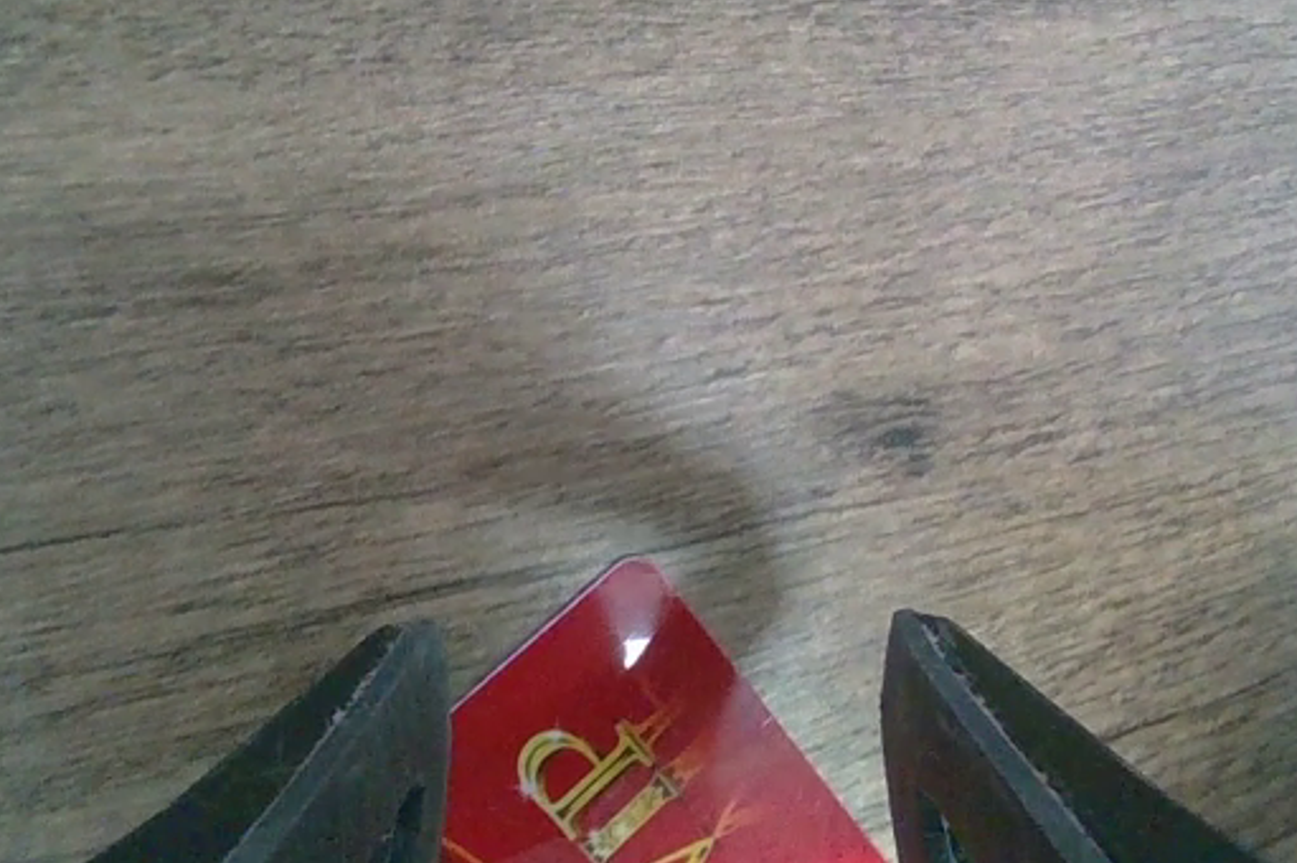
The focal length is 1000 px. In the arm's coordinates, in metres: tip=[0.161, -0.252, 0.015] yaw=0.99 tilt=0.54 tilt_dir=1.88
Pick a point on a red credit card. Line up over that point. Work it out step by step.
Red credit card: pixel (630, 785)
Going straight down, the gripper lands at: (632, 645)
Gap right in the image ≈ 0.000 m
Gap up in the image ≈ -0.016 m
Image right, in the arm's axes = (cos(yaw), sin(yaw)) = (cos(0.99), sin(0.99)) = (0.549, 0.836)
Image up, in the arm's axes = (-sin(yaw), cos(yaw)) = (-0.836, 0.549)
Move = gap right * image right + gap up * image up = 0.000 * (0.549, 0.836) + (-0.016) * (-0.836, 0.549) = (0.013, -0.009) m
Goal = tip + move = (0.161, -0.252) + (0.013, -0.009) = (0.174, -0.261) m
Length of the move = sqrt(0.013^2 + (-0.009)^2) = 0.016 m
Lined up already (within 0.02 m)? 0.016 < 0.02, so yes
